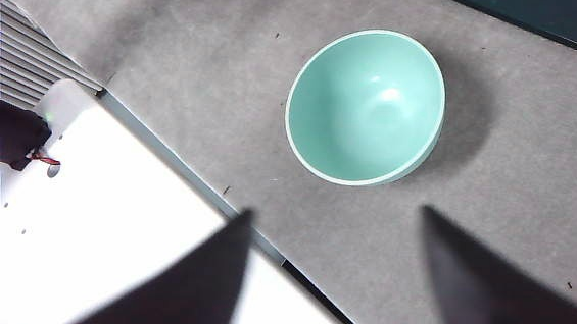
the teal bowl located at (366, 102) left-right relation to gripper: Right
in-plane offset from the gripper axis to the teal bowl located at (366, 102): Right by 1.0 inches and down by 2.3 inches
